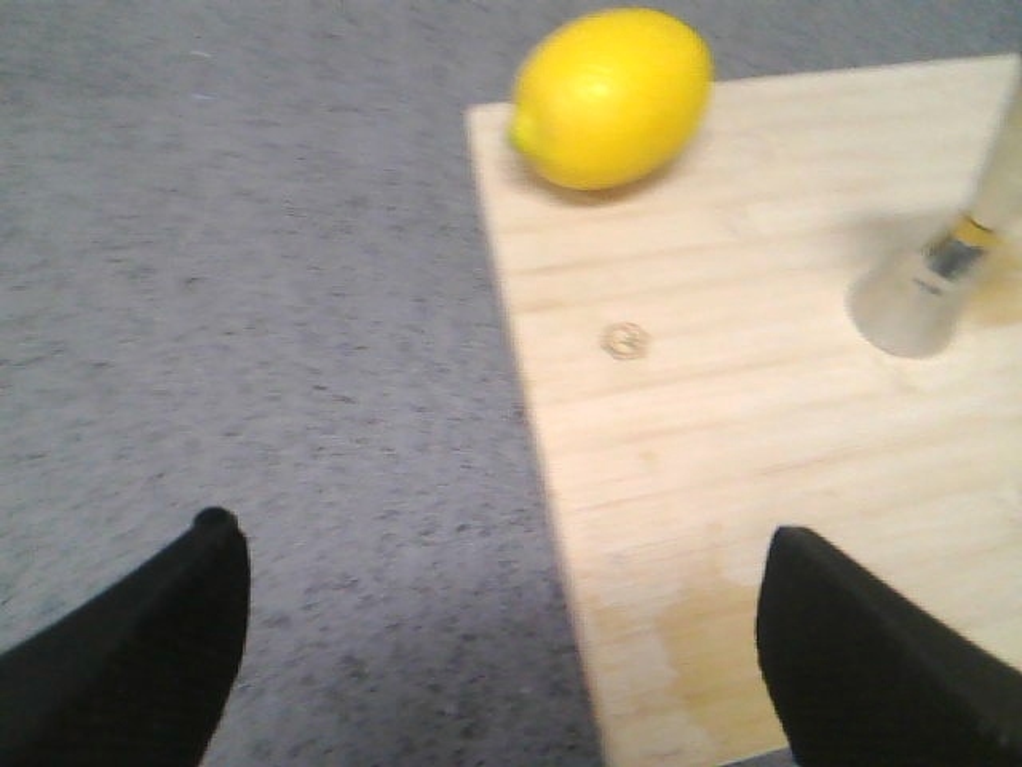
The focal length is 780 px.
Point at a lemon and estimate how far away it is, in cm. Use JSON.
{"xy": [612, 91], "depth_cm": 28.4}
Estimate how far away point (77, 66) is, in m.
0.38
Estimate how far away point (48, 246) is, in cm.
31.8
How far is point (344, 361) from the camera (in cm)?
29.8
